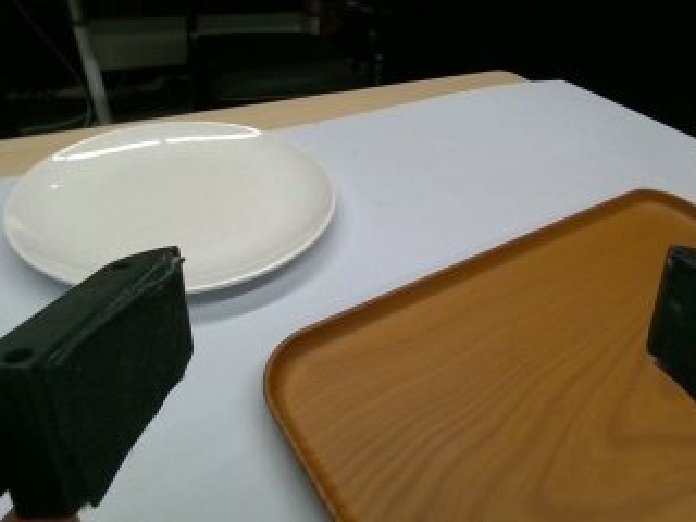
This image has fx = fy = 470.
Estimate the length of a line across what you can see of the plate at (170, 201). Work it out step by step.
Real span ~ 19.3 cm
Edges: (5, 207), (336, 207)
Apparent span = 336 - 5 = 331 px
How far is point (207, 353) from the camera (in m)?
0.234
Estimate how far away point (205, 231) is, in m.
0.298
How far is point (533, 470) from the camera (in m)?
0.205
